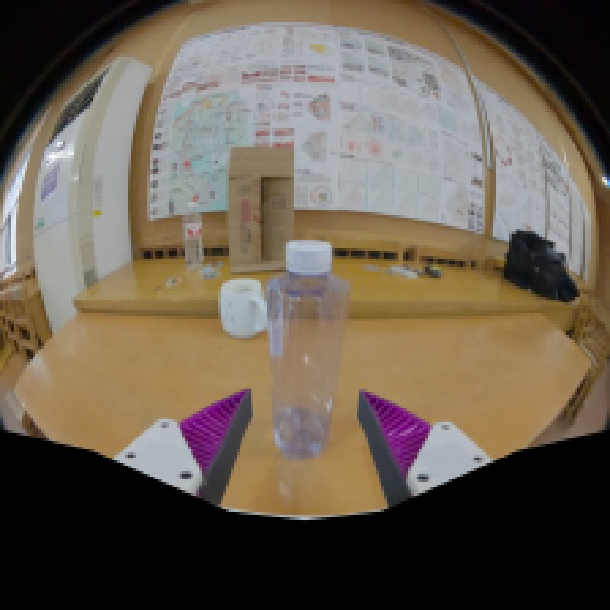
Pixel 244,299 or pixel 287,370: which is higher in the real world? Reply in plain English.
The one that's higher is pixel 287,370.
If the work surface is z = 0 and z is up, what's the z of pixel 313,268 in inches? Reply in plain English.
Relative to the work surface, the height of pixel 313,268 is 8.5 inches.
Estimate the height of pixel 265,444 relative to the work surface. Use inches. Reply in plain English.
Relative to the work surface, the height of pixel 265,444 is 0.0 inches.
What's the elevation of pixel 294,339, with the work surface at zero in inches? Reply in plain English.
Measured up from the work surface, pixel 294,339 is at 6.6 inches.
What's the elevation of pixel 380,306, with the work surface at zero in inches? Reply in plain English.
Measured up from the work surface, pixel 380,306 is at 1.2 inches.
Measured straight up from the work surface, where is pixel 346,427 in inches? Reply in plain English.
Relative to the work surface, the height of pixel 346,427 is 0.0 inches.
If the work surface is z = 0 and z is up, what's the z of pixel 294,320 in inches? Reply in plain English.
Pixel 294,320 is 7.2 inches above the work surface.
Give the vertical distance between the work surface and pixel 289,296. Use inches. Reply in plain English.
Pixel 289,296 is 7.9 inches above the work surface.
